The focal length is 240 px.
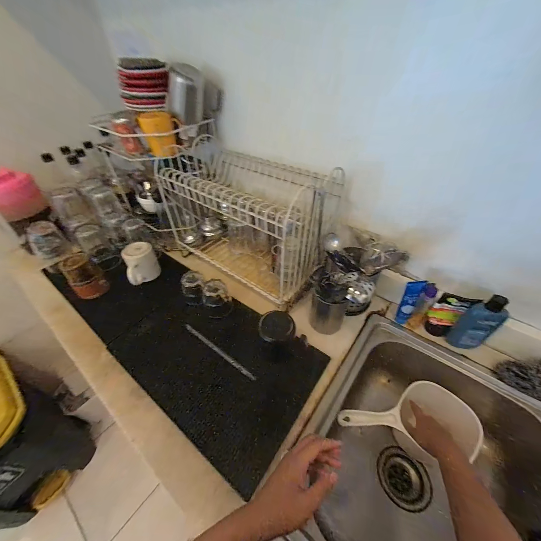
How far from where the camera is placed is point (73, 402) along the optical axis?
3.615 feet

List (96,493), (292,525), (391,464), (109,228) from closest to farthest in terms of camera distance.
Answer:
(292,525) < (391,464) < (109,228) < (96,493)

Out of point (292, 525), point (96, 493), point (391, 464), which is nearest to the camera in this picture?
point (292, 525)

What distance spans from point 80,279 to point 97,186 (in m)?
0.297

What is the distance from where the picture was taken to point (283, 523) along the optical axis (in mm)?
288

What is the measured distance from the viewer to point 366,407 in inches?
23.15

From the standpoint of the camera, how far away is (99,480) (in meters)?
1.041

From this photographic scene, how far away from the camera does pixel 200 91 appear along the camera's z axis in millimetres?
614

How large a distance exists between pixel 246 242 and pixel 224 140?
1.022 feet

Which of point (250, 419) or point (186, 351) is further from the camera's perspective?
point (186, 351)

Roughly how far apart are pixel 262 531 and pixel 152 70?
0.947m

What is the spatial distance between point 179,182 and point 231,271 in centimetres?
26.4

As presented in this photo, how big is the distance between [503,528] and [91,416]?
145.0cm

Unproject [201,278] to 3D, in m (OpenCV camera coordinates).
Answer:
(-0.186, 0.021, 0.644)

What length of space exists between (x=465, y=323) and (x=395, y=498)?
39.2cm

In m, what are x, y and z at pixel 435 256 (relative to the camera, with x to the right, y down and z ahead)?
(0.395, -0.033, 0.571)

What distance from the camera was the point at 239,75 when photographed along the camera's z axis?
0.616 metres

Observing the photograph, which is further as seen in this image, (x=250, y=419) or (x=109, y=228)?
(x=109, y=228)

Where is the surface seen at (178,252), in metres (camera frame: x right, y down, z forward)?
(-0.313, -0.060, 0.811)

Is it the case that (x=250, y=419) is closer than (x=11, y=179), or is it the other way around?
(x=250, y=419)

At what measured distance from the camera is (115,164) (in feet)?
2.471

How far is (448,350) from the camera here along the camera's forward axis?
0.552 m

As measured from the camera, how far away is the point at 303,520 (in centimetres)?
28.9
